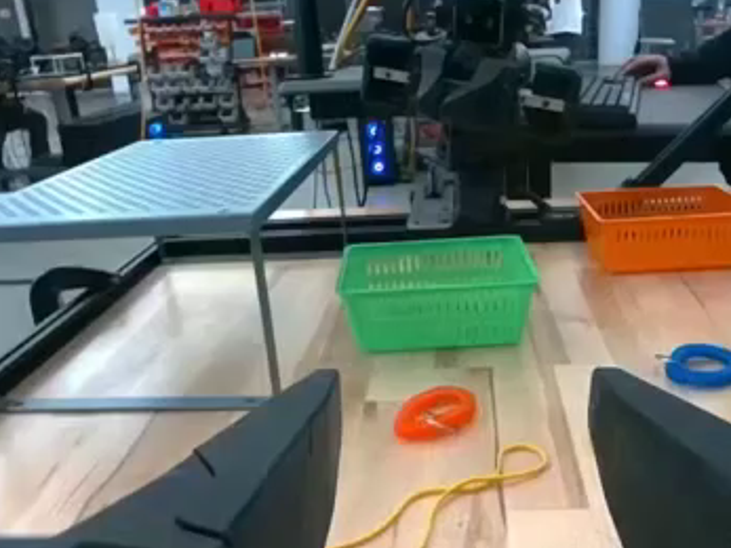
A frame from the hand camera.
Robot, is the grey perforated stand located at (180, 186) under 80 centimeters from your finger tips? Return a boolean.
True
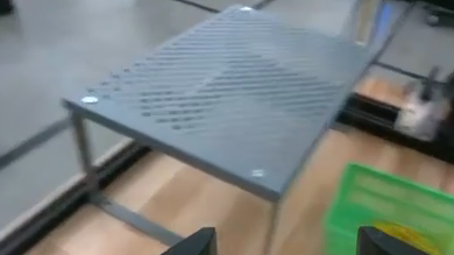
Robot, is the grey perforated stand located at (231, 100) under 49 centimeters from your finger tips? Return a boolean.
True
